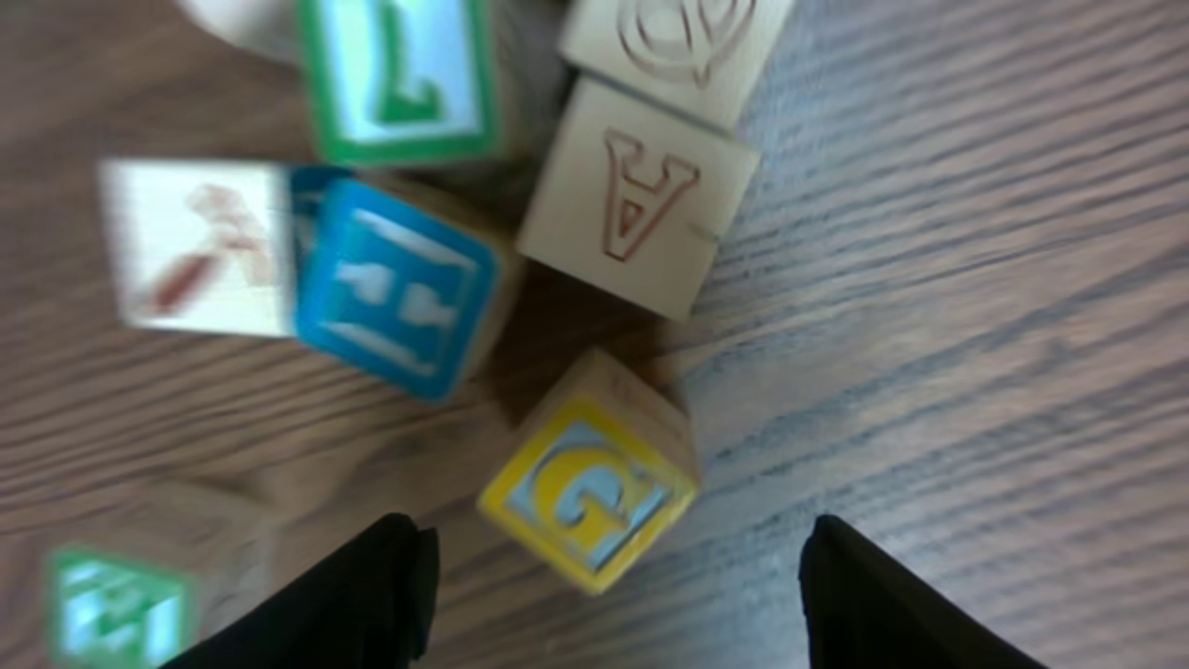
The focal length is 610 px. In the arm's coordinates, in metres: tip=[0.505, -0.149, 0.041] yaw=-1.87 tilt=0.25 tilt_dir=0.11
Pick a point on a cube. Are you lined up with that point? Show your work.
Cube: pixel (591, 491)
Spot straight below the gripper: (599, 507)
Offset right in the picture ≈ -0.002 m
Offset up in the picture ≈ 0.003 m
Picture right, in the arm's axes = (cos(yaw), sin(yaw)) = (cos(-1.87), sin(-1.87)) = (-0.295, -0.956)
Picture up, in the arm's axes = (-sin(yaw), cos(yaw)) = (0.956, -0.295)
Move = offset right × picture right + offset up × picture up = -0.002 × (-0.295, -0.956) + 0.003 × (0.956, -0.295) = (0.003, 0.001) m
Goal = tip + move = (0.505, -0.149) + (0.003, 0.001) = (0.508, -0.148) m
Length of the move = √(0.003² + 0.001²) = 0.003 m
Lined up (within 0.02 m)? 0.003 < 0.02, so yes
